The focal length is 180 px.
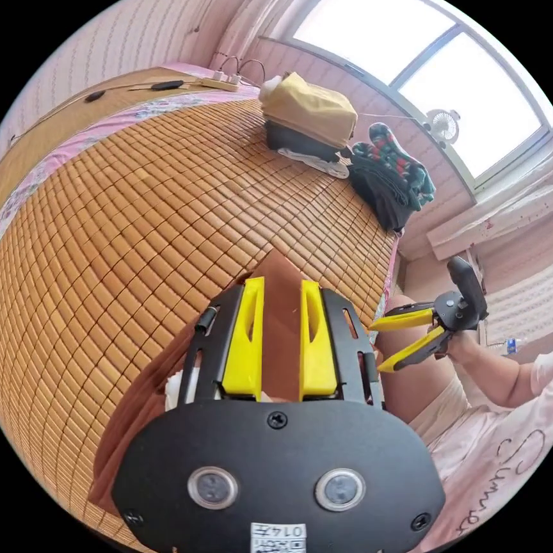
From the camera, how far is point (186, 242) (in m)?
0.211

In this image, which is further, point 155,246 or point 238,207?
point 238,207

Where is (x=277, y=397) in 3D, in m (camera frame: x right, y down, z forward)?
(0.000, 0.131, 0.169)

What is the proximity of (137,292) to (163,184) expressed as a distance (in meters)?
0.172

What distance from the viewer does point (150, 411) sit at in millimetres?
118

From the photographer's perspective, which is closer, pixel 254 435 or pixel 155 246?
pixel 254 435

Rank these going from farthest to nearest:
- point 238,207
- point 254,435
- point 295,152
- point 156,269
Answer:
point 295,152, point 238,207, point 156,269, point 254,435

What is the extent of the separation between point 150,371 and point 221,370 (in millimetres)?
135

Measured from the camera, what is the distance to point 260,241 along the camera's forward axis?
9.89 inches

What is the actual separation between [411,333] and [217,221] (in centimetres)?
42.7

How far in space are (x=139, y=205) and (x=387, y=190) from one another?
568 millimetres

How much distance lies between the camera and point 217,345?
74 millimetres

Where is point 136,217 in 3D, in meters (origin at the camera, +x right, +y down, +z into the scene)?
(-0.192, -0.080, 0.194)

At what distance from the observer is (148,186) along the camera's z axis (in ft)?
0.707

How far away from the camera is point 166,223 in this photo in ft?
0.685

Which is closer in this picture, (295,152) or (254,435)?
(254,435)

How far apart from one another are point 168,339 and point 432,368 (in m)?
0.433

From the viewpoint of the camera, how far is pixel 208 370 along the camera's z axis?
6.4 centimetres

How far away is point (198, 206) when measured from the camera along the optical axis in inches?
9.27

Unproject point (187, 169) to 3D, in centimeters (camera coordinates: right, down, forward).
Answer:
(-15.3, -17.9, 25.2)

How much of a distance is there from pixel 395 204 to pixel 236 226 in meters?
0.446

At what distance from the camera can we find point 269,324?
19.9cm

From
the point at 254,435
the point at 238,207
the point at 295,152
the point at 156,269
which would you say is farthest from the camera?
the point at 295,152
